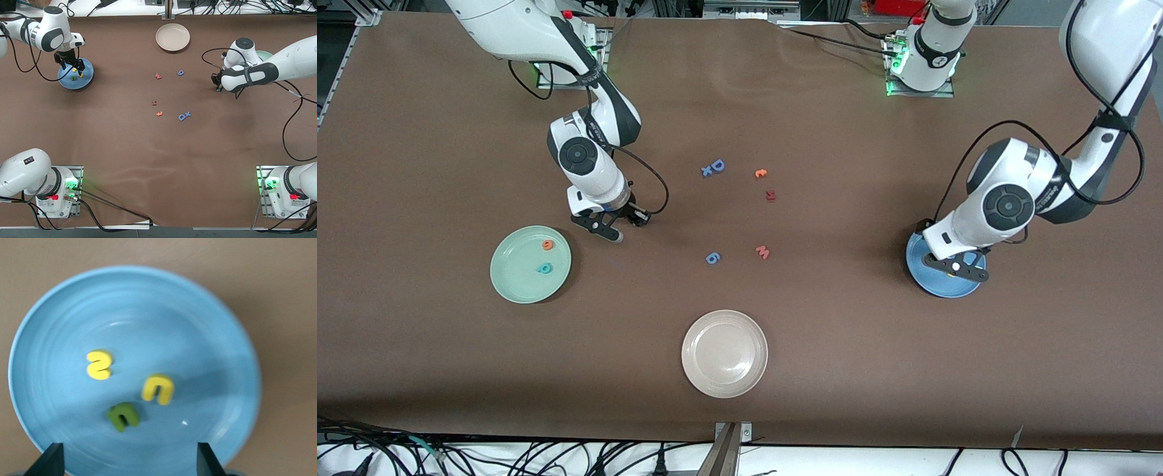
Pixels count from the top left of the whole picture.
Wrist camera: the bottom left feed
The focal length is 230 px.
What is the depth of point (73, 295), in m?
0.167
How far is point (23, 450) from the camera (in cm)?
23.7
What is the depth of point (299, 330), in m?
0.177
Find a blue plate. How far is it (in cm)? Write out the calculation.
Position in the image: (203, 323)
Edges: (8, 380), (260, 380)
Size in pixels = 260 − 8 = 252 px
Physical size ≈ 19.4 cm
Distance = focal length × physical size / size in pixels = 230 × 19.4 / 252 = 17.7 cm
